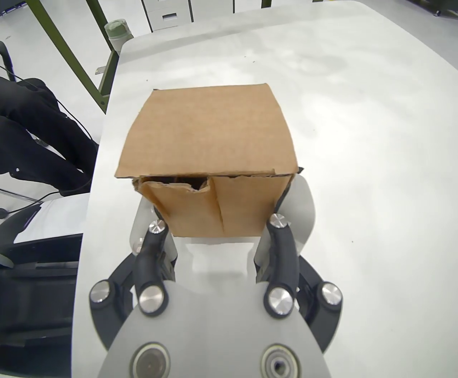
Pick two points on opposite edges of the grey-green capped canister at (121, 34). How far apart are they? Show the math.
Actual size ≈ 8.3 cm
Edge pixels: (109, 40), (130, 30)
Apparent size = √((130 − 109)² + (40 − 30)²) = 23 px
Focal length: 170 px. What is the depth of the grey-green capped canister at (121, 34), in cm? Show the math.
Distance from the camera = focal length × actual size / apparent size = 170 × 8.3 / 23 = 61.3 cm
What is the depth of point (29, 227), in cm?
44.2
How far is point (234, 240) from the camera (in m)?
0.159
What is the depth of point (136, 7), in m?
2.074
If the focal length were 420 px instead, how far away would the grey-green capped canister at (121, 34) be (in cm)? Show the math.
Distance from the camera = focal length × actual size / apparent size = 420 × 8.3 / 23 = 151.6 cm
